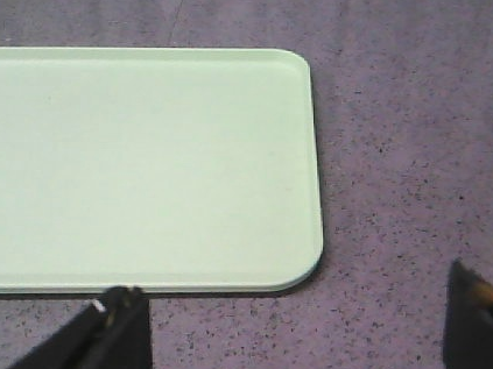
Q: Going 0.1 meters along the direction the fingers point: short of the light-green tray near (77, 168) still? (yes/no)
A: Yes.
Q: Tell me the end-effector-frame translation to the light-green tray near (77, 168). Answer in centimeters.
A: 15.0 centimeters to the left, 7.4 centimeters down and 28.4 centimeters forward.
